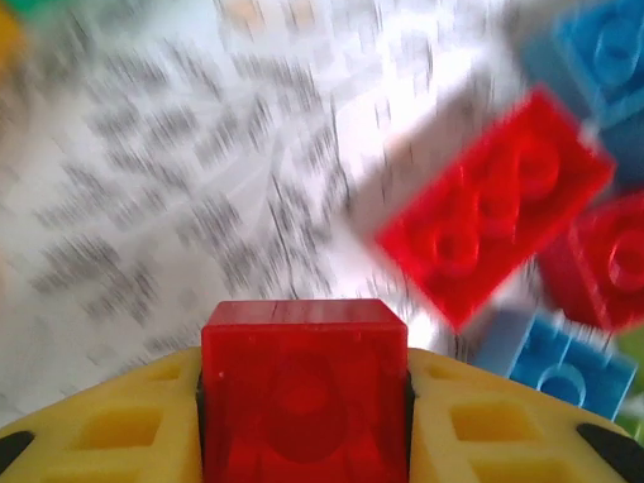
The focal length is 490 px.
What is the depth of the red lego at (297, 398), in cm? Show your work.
Real size ~ 3.0 cm
Edge pixels: (203, 398), (406, 398)
Apparent size = 406 - 203 = 203 px
Distance = focal length * real size / apparent size = 490 * 3.0 / 203 = 7.2 cm
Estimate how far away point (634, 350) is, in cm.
14.5
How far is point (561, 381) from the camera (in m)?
0.129
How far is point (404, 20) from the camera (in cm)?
15.9
